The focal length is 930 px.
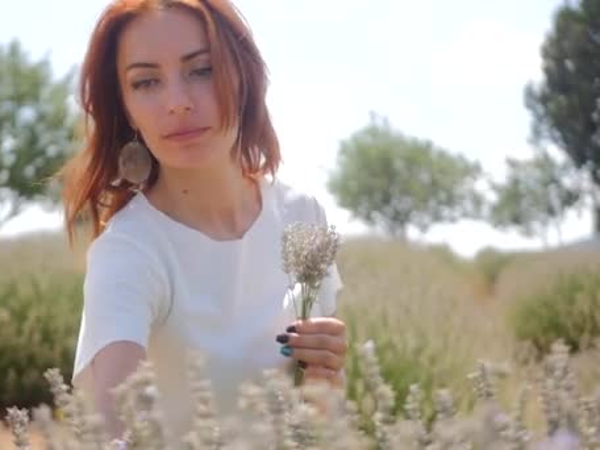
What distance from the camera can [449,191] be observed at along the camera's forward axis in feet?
124

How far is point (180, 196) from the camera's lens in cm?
185

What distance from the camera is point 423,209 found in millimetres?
37570

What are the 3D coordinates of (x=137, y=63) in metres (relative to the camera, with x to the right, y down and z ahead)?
(-0.29, -0.29, 1.66)

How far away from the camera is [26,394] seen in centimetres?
684

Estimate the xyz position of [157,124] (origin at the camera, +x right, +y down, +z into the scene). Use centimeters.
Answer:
(-25, -18, 165)

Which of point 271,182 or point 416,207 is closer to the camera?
point 271,182

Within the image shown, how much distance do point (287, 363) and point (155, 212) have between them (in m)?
0.39

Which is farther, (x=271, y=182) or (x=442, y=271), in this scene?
(x=442, y=271)

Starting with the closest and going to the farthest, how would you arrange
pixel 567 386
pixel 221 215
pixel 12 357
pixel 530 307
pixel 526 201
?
pixel 567 386 < pixel 221 215 < pixel 12 357 < pixel 530 307 < pixel 526 201

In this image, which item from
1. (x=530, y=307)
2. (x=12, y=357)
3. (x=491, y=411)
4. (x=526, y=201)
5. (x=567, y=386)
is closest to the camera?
(x=491, y=411)

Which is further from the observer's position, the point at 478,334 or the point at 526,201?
the point at 526,201

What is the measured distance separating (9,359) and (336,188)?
103ft

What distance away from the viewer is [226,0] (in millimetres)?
1799

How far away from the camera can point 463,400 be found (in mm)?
4299

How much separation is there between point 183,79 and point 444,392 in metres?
0.94

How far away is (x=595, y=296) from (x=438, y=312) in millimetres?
3610

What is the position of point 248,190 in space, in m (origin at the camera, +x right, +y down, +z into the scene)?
(-0.11, -0.08, 1.99)

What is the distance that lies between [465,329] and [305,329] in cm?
390

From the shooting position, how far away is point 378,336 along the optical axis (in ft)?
15.6

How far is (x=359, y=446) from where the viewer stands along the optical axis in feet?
2.18

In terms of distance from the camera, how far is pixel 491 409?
61cm

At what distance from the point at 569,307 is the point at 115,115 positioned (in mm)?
7188
